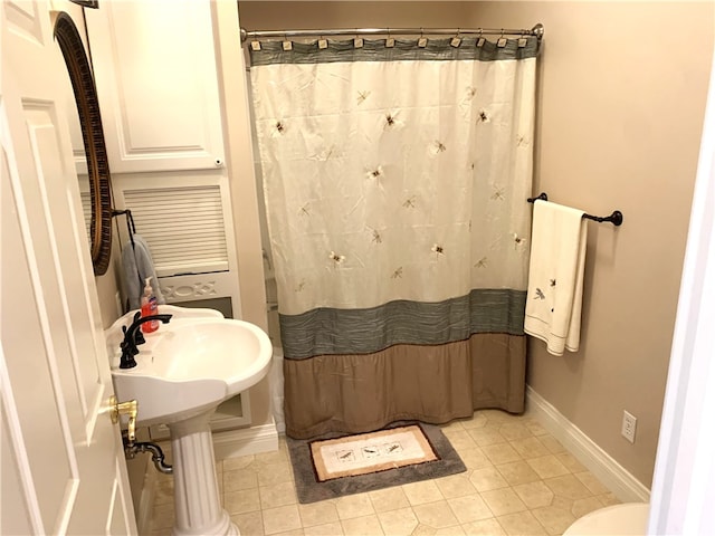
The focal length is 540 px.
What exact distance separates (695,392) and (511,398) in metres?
2.31

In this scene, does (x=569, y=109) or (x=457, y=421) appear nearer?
(x=569, y=109)

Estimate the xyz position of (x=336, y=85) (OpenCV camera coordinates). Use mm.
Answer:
(-85, -755, 2229)

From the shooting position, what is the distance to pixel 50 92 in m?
0.86

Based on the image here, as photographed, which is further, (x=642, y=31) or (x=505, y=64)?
(x=505, y=64)

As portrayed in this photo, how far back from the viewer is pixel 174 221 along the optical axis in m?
2.16

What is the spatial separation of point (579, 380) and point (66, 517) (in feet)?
7.08

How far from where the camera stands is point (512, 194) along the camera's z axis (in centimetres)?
251

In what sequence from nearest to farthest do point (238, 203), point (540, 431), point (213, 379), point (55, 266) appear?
1. point (55, 266)
2. point (213, 379)
3. point (238, 203)
4. point (540, 431)

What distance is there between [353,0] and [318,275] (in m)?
1.41

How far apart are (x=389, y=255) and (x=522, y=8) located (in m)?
1.28

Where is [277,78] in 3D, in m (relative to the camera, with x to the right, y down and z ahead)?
(-0.32, -0.76, 2.17)

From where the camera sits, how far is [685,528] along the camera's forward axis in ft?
1.91

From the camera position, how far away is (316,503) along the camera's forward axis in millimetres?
2199

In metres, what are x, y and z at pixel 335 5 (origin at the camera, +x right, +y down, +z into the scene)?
(-0.11, -1.31, 2.69)

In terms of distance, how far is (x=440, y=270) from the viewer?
2.52 m

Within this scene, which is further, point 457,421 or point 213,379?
point 457,421

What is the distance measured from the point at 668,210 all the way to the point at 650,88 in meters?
0.42

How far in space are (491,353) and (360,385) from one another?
70 centimetres

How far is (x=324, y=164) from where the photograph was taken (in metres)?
2.29

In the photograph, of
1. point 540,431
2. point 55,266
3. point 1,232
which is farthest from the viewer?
point 540,431

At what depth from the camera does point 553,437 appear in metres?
2.58

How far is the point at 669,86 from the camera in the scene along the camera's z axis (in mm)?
1760
